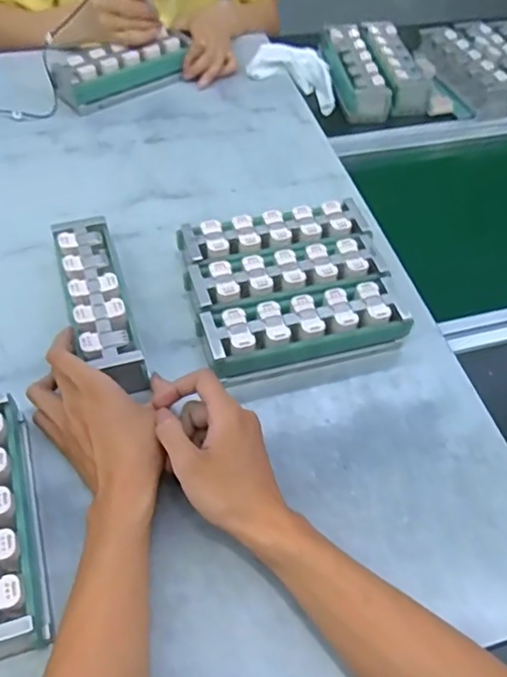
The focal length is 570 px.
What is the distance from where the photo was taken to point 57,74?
2.622 feet

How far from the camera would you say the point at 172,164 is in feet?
2.449

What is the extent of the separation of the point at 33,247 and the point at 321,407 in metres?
0.371

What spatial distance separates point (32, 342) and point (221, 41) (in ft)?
1.848

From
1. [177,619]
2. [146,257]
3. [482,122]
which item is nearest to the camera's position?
[177,619]

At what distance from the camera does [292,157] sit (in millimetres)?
760

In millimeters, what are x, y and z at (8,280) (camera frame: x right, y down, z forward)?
(-258, -59, 620)

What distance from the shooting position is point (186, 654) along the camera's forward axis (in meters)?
0.385

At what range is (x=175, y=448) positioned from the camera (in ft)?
1.356

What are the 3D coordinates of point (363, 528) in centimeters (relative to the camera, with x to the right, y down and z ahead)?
(8.9, 15.4, 45.0)

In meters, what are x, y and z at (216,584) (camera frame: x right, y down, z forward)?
(-0.028, 0.185, 0.415)

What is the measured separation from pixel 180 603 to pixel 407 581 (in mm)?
174

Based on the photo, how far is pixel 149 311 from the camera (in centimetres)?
58.7

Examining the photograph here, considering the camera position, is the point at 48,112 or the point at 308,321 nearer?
the point at 308,321

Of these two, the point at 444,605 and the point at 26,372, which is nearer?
the point at 444,605

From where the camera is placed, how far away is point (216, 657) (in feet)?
1.262

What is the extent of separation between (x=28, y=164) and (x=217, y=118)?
250 millimetres

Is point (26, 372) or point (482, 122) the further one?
point (482, 122)

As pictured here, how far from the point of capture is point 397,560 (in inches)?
17.05

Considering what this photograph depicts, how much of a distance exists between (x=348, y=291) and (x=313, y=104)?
18.11 inches

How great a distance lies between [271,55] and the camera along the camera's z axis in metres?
0.902

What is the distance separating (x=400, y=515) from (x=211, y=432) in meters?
0.175

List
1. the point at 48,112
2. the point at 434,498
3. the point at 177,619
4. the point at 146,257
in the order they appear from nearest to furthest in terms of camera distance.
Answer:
1. the point at 177,619
2. the point at 434,498
3. the point at 146,257
4. the point at 48,112
